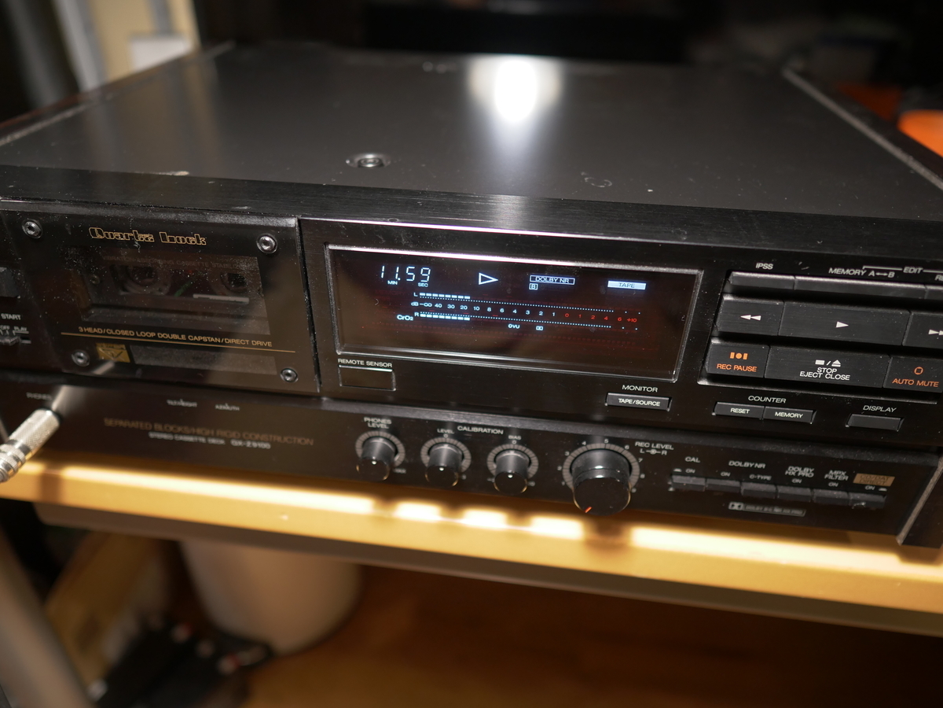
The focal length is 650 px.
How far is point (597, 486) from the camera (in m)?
0.284
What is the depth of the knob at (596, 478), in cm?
29.2
